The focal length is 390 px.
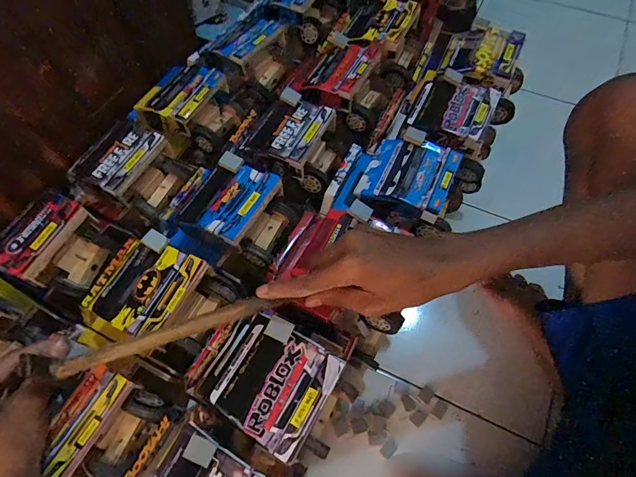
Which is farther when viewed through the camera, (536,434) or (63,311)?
(536,434)

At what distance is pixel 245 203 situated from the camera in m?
0.442

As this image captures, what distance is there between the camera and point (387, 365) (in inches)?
32.54

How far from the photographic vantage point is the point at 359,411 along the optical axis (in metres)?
0.636

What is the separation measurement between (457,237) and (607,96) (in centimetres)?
28.1

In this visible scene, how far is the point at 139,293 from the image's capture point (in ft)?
1.337

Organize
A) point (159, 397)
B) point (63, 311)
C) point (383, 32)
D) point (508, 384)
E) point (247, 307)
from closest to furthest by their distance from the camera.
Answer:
1. point (247, 307)
2. point (159, 397)
3. point (63, 311)
4. point (383, 32)
5. point (508, 384)

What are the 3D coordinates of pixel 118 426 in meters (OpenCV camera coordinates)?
(-0.198, 0.187, 0.383)

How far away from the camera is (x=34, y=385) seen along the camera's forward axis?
331 mm

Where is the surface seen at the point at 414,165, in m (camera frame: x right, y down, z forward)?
(0.119, -0.090, 0.475)

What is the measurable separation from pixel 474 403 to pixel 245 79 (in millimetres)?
646

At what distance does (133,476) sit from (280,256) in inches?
10.59

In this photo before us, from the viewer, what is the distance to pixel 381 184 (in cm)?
47.0

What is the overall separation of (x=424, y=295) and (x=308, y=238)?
20.9 centimetres

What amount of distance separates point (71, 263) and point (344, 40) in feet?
1.575

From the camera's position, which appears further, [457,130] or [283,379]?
[457,130]

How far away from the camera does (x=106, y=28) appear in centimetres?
57.1

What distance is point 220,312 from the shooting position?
1.146 ft

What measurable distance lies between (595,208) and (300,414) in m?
0.339

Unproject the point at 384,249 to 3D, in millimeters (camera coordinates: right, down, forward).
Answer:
(59, 10, 341)

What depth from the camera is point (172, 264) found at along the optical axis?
42.0cm

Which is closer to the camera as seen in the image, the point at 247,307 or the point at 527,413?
the point at 247,307

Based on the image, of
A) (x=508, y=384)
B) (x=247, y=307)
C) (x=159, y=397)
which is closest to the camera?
(x=247, y=307)
